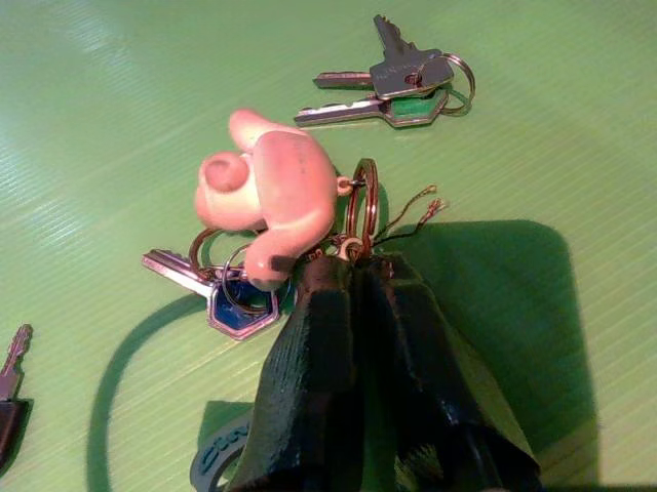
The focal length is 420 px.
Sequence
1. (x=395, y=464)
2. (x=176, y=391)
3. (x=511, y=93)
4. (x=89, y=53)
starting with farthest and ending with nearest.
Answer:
(x=89, y=53)
(x=511, y=93)
(x=176, y=391)
(x=395, y=464)

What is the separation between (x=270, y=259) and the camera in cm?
10.2

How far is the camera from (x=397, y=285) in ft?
0.277

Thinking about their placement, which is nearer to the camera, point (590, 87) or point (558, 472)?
point (558, 472)

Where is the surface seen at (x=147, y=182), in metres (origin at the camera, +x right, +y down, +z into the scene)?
(-0.060, -0.019, 0.138)

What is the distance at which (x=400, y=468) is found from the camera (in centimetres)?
7.2

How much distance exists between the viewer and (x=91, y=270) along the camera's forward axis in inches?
5.00

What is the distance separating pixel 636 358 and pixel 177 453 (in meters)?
0.113

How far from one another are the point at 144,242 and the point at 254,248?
0.150 ft

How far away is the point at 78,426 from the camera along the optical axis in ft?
0.353

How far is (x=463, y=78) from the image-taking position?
13.8 centimetres

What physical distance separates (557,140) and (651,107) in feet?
0.095

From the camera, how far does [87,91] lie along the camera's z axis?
0.522 ft

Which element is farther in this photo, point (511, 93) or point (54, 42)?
point (54, 42)

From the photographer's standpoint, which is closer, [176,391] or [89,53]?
[176,391]

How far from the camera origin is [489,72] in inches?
5.39

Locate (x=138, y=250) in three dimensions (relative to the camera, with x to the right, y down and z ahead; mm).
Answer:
(-58, 3, 127)

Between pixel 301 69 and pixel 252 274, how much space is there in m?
0.085

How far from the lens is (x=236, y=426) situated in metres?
0.096

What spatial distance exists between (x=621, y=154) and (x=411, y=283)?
0.270ft

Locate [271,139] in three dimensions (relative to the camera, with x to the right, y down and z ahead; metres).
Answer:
(-0.015, -0.026, 0.109)

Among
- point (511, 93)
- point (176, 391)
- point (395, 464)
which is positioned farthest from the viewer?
point (511, 93)

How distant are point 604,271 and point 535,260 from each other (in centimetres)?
1.6
